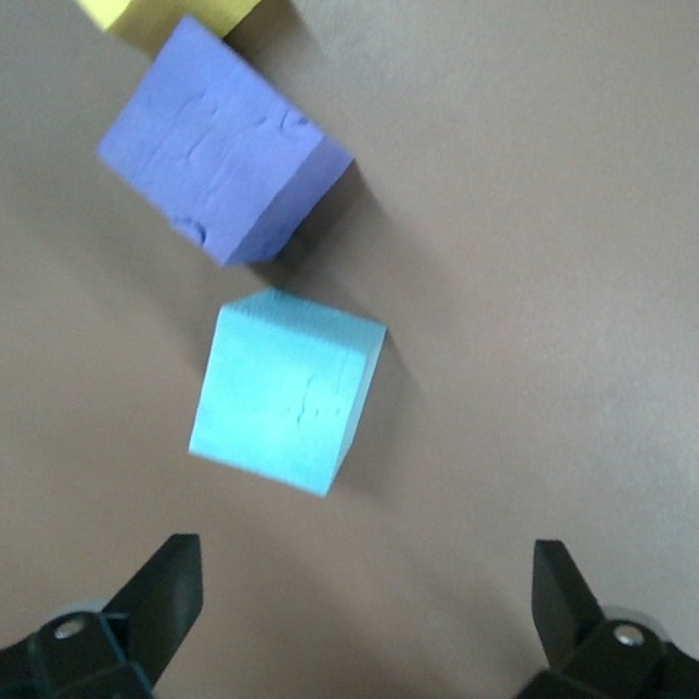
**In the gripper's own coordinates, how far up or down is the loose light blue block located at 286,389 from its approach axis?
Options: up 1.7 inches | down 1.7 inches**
up 1.7 inches

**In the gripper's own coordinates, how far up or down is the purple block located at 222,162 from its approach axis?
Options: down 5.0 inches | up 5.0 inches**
up 5.0 inches

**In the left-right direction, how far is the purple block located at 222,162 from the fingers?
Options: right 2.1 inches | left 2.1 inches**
left 2.1 inches

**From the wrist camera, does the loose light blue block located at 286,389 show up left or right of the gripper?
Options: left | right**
left

